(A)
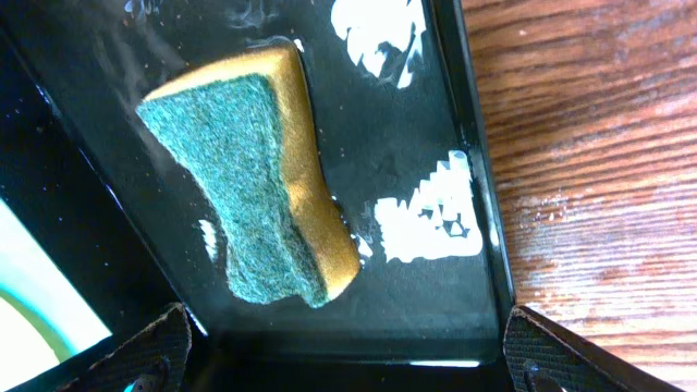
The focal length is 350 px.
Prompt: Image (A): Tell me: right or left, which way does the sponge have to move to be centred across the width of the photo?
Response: right

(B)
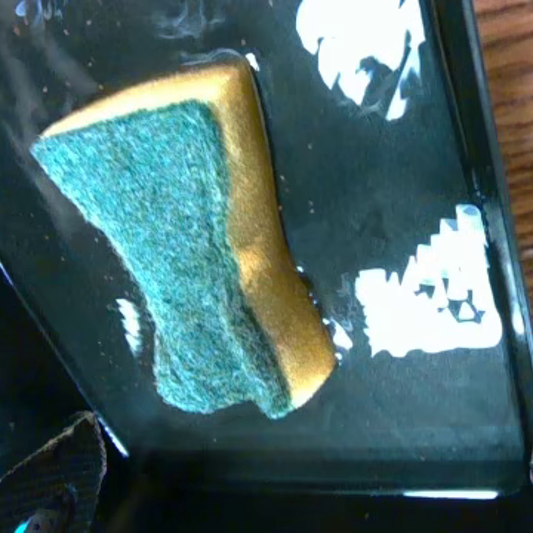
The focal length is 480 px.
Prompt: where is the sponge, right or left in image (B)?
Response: left

